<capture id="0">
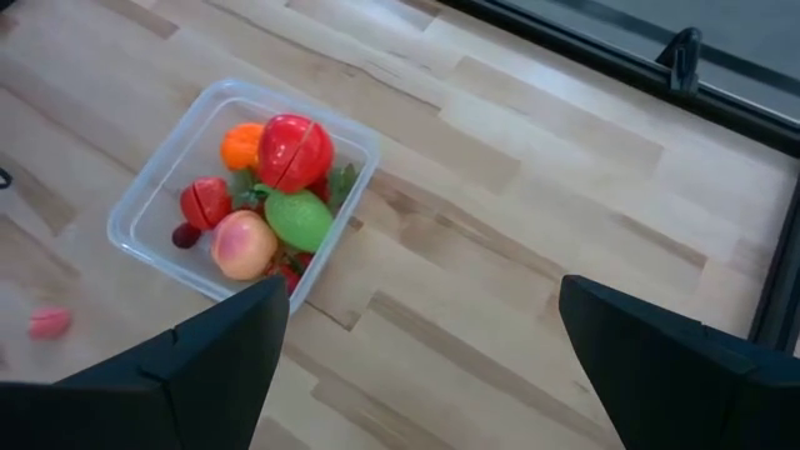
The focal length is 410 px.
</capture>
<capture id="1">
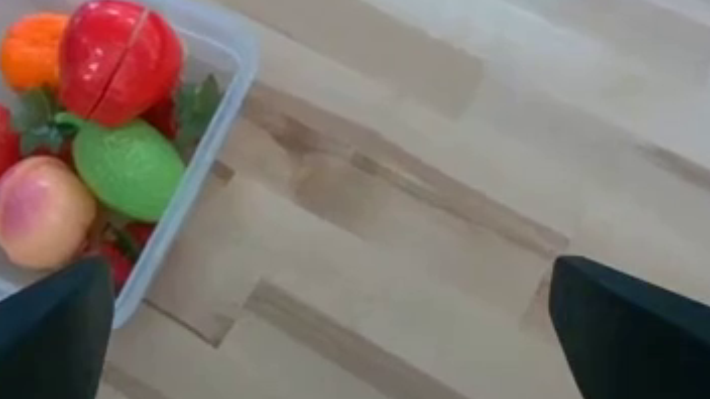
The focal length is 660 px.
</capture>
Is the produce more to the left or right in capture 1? left
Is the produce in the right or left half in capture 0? left
